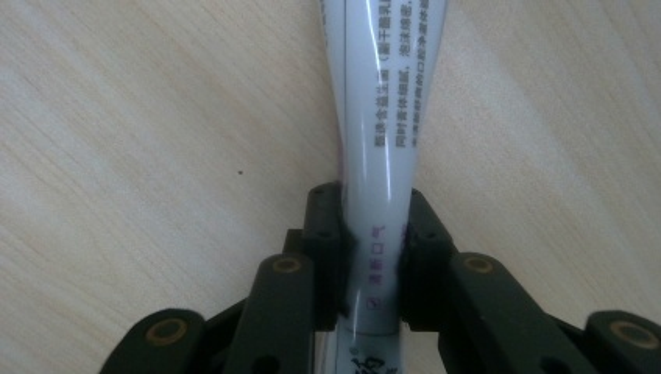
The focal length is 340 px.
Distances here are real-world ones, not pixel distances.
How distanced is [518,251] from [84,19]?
153mm

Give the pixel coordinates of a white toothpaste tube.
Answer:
(378, 133)

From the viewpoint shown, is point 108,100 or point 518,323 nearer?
point 518,323

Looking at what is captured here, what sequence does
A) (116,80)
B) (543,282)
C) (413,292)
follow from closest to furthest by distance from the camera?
(413,292), (116,80), (543,282)

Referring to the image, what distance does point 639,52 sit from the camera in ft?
0.330

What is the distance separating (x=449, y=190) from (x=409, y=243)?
0.129ft

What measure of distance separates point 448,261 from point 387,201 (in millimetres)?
19

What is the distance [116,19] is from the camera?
0.313 ft

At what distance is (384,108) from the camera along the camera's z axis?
0.237ft

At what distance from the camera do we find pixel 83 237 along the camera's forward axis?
4.41 inches

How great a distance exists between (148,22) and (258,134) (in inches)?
1.71

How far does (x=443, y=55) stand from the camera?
10.0 centimetres

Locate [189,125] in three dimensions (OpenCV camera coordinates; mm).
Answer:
(-43, -19, 104)

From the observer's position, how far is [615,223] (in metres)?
0.114

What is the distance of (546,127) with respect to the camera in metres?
0.106

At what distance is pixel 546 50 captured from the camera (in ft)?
0.328

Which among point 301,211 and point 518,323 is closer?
point 518,323

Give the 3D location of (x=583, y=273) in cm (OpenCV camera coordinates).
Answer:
(9.0, 3.0, 11.9)
